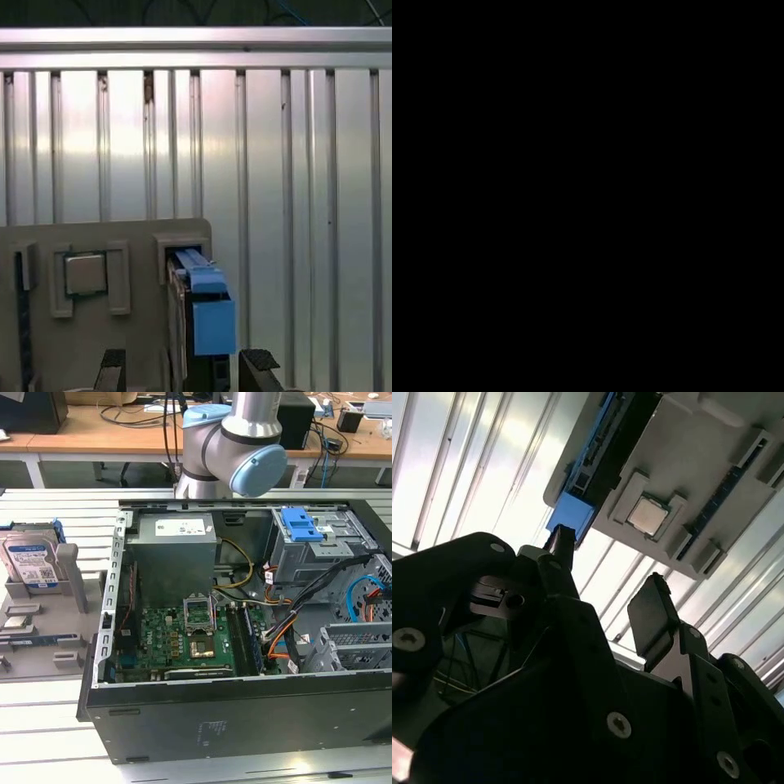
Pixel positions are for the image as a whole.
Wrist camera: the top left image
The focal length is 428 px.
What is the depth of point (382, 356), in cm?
37.7
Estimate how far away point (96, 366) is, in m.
0.360
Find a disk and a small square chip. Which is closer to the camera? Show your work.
Disk: pixel (203, 316), depth ≈ 20.9 cm
Small square chip: pixel (84, 275), depth ≈ 34.8 cm
Depths: 20.9 < 34.8
Closer to the camera: disk
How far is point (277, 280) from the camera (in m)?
0.373
